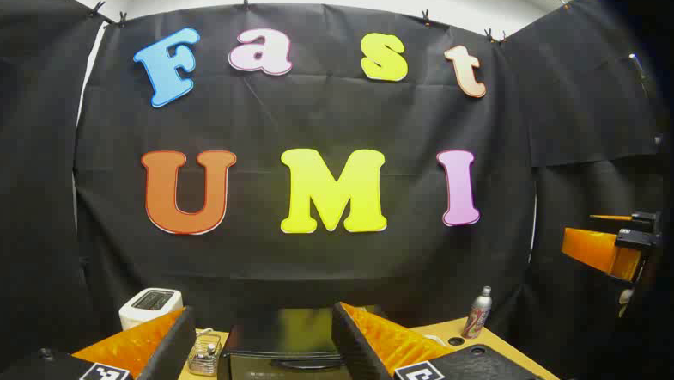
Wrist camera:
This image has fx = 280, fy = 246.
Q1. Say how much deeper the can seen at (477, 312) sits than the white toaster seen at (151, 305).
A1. The range offset of the can seen at (477, 312) beyond the white toaster seen at (151, 305) is 16.3 centimetres.

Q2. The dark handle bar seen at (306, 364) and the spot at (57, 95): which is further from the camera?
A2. Of the dark handle bar seen at (306, 364) and the spot at (57, 95), the one with the larger depth is the spot at (57, 95).

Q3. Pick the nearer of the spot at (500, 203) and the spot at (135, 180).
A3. Of the two, the spot at (500, 203) and the spot at (135, 180), the one nearest the camera is the spot at (135, 180).

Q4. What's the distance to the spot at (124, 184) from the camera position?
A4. From the viewpoint of this photo, the spot at (124, 184) is 71.9 centimetres away.

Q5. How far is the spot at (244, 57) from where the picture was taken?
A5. The spot at (244, 57) has a depth from the camera of 87.1 centimetres.

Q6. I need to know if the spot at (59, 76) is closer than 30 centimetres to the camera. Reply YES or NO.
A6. NO

